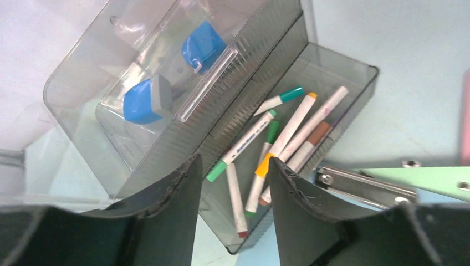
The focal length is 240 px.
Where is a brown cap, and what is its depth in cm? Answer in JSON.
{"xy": [313, 138], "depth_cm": 27.9}
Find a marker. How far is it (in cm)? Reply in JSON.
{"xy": [229, 157], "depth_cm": 29.8}
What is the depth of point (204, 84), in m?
0.18
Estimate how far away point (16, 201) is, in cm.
54.2
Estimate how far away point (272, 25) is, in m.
0.21
